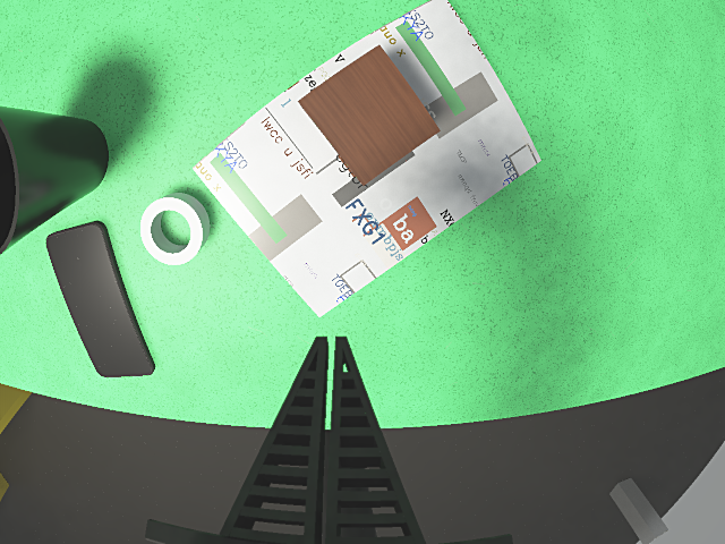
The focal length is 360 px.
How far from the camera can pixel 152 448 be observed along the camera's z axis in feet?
3.715

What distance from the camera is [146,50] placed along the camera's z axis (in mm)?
195

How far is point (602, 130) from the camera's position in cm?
25.6

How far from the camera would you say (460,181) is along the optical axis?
24.6cm

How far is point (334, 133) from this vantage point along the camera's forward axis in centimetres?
17.4

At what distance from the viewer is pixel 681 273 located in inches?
13.08

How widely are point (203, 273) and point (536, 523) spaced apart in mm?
2530

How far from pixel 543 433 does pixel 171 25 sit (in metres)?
1.729

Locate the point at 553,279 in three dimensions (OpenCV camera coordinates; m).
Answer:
(0.177, 0.007, 0.305)

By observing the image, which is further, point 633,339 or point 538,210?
point 633,339

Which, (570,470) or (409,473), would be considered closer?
(409,473)

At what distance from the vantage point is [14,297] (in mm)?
244

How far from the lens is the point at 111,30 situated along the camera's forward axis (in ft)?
0.597

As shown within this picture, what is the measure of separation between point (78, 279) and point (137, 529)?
2.073 meters

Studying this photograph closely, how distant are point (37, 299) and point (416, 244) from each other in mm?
353

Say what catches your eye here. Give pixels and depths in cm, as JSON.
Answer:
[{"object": "book", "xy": [401, 204], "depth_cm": 24.7}, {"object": "block", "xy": [369, 115], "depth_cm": 17.3}, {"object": "cup", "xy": [44, 168], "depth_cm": 13.7}, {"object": "phone", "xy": [99, 300], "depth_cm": 25.1}]

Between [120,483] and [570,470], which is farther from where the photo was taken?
[570,470]

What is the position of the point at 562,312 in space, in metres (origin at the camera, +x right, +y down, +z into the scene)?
(0.198, 0.040, 0.321)
